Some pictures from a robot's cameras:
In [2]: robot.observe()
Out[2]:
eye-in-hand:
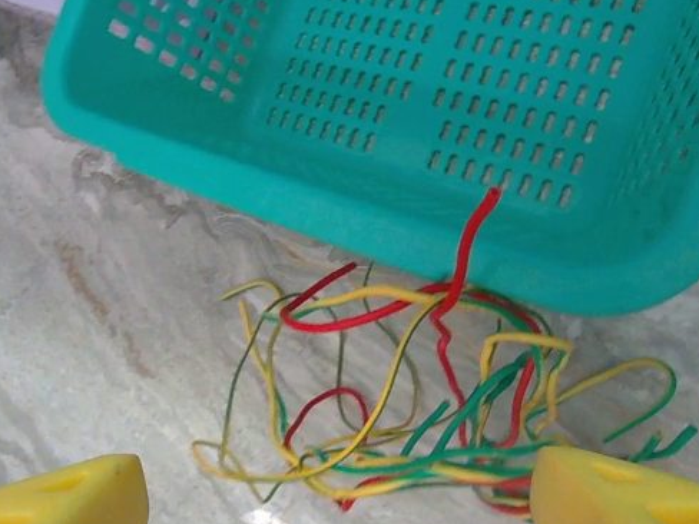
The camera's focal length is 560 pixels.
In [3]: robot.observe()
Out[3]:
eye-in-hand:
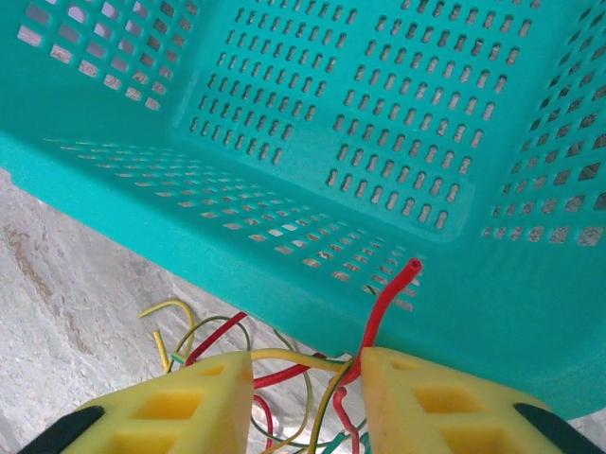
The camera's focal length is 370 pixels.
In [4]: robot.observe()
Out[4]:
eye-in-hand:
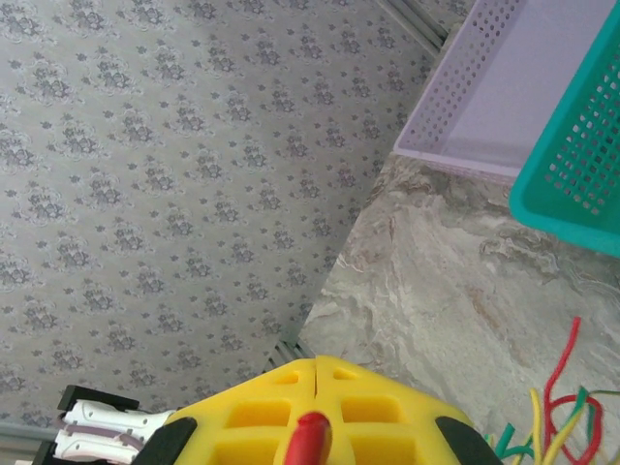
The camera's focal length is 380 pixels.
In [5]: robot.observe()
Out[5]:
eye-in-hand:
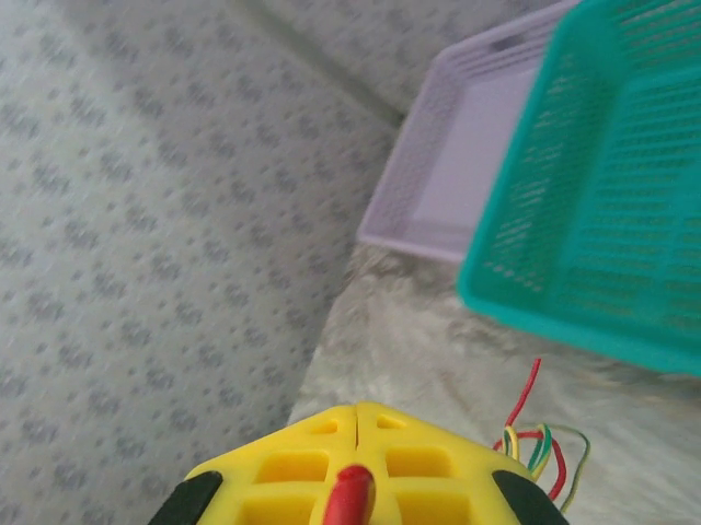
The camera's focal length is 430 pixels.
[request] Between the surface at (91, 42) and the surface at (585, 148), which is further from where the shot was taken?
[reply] The surface at (91, 42) is more distant.
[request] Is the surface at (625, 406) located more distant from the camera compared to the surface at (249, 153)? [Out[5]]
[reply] Nope.
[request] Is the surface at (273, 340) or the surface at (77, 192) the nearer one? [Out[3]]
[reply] The surface at (77, 192).
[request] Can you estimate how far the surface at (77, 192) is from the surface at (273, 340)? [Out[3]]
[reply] 13.1 cm
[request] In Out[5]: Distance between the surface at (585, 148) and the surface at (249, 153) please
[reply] Just about 53.8 cm.
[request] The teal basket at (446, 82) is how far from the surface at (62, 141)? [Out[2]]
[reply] My estimate is 26.9 cm.
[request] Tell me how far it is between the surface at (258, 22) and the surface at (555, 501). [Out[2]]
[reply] Roughly 29.2 cm in a straight line.
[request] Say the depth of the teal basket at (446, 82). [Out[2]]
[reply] About 27.6 cm.
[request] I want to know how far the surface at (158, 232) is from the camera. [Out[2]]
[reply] About 33.7 cm.
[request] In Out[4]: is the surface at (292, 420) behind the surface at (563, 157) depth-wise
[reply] Nope.
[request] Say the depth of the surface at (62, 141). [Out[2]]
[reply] About 38.2 cm.
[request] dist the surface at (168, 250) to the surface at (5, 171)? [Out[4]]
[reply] About 26.2 cm apart.
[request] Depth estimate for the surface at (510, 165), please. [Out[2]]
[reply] I'd estimate 25.9 cm.
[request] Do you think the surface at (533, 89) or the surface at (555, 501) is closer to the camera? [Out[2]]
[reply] The surface at (555, 501), I think.
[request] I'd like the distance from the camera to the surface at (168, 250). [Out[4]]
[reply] Roughly 67.5 cm from the viewpoint.
